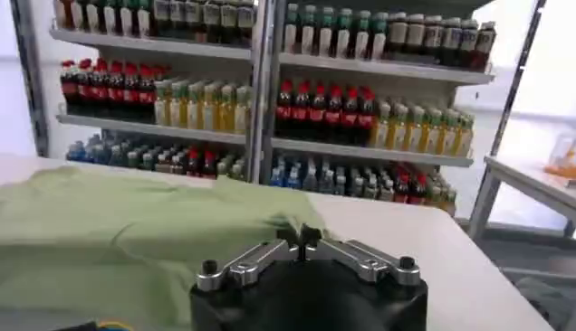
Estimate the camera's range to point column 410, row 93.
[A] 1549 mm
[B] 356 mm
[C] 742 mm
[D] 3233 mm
[A]

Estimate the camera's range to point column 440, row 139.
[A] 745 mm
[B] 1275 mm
[B]

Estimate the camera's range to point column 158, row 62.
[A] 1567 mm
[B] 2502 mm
[A]

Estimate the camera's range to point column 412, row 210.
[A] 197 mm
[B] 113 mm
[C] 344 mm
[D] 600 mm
[D]

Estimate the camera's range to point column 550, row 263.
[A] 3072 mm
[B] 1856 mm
[B]

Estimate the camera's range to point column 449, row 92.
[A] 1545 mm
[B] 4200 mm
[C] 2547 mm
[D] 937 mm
[A]

